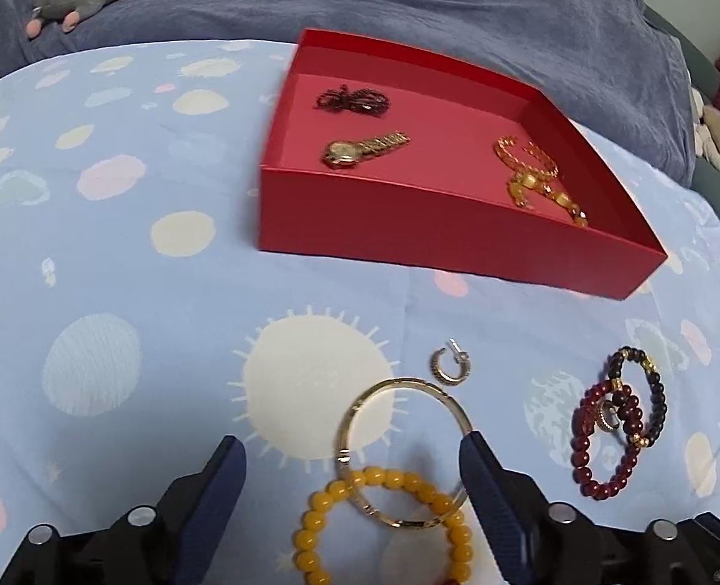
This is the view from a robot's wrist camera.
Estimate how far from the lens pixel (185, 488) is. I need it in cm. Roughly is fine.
8 cm
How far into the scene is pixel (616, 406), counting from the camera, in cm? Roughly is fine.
17 cm
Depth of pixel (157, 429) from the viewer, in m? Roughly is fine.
0.12 m
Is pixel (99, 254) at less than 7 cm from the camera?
Nope
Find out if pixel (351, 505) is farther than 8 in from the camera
Nope
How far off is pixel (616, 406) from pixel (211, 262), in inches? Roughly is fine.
9 in
